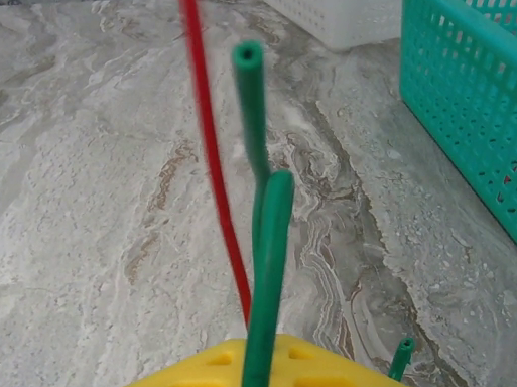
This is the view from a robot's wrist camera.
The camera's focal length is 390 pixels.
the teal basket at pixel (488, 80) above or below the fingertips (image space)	above
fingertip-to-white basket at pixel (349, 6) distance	35 cm
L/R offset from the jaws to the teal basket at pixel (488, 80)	right: 13 cm
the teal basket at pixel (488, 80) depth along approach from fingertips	16 cm
